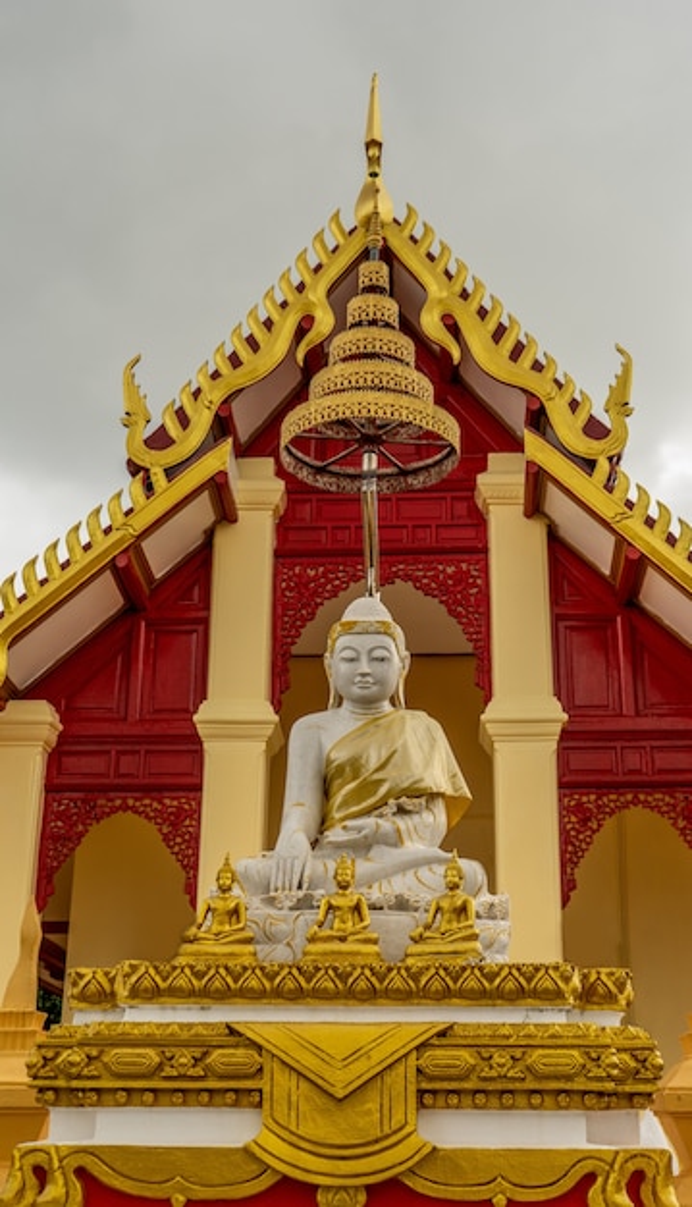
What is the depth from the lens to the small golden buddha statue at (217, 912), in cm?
332.6
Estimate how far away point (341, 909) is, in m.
3.279
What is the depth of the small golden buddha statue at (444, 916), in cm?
328.9
